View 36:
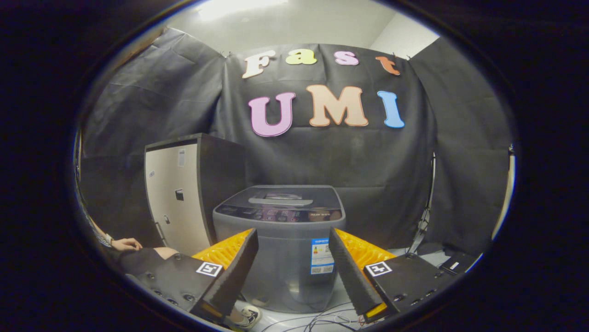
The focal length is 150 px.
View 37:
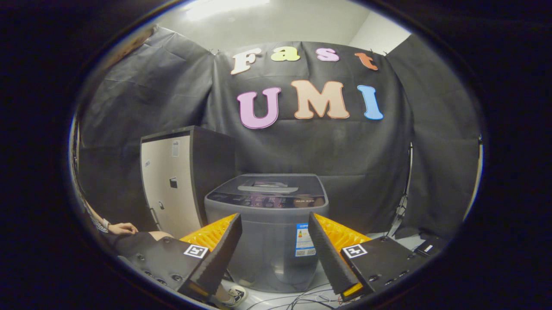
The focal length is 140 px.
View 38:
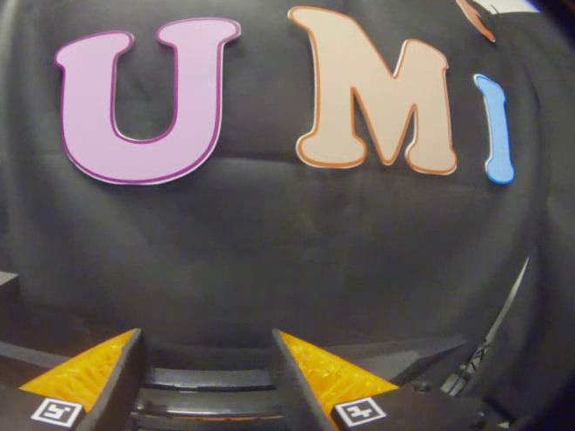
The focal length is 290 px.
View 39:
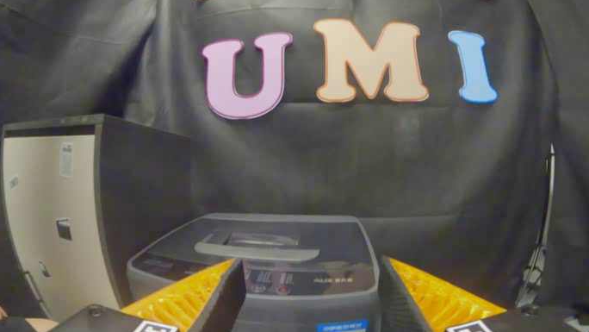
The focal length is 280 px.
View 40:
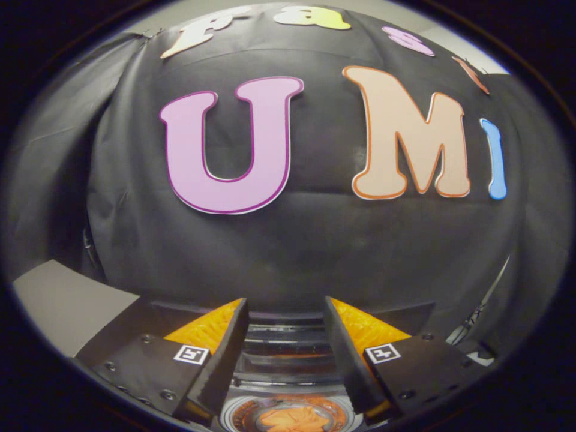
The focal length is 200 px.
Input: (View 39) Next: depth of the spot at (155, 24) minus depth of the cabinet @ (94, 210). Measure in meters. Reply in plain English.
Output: That's about 0.526 meters.
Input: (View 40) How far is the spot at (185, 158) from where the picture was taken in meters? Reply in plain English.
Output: Depth: 0.340 meters.
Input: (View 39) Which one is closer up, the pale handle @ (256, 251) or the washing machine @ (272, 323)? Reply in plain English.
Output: The washing machine is in front.
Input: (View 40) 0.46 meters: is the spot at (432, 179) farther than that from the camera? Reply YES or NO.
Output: NO
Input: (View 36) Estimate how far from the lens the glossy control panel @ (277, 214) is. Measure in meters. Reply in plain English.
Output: Its depth is about 0.366 meters.
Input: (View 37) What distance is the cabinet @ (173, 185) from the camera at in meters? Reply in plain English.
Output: About 0.349 meters.
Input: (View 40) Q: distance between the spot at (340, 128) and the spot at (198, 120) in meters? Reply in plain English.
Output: Approximately 0.273 meters.
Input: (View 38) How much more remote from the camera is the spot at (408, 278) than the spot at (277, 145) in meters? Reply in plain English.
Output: Close to 0.094 meters.
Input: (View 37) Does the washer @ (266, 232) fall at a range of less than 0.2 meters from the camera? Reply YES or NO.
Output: NO
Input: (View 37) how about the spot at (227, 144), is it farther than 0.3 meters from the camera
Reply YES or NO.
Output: YES
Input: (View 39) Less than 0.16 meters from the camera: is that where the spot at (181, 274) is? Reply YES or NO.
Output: NO
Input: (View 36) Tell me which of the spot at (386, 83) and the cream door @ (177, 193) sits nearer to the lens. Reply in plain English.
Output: The cream door @ (177, 193).
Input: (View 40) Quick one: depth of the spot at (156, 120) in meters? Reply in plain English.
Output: Maybe 0.324 meters.
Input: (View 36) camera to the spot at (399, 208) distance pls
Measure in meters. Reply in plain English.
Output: Around 0.754 meters.
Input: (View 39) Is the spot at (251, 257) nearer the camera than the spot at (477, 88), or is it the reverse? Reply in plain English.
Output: Should be the spot at (251, 257).
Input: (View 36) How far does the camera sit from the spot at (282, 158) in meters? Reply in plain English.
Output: The camera is 0.831 meters from the spot at (282, 158).
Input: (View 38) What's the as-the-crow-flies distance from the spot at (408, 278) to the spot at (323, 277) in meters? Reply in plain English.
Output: ~0.170 meters
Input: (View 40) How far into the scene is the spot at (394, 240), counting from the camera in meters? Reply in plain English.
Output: The camera is 0.340 meters from the spot at (394, 240).
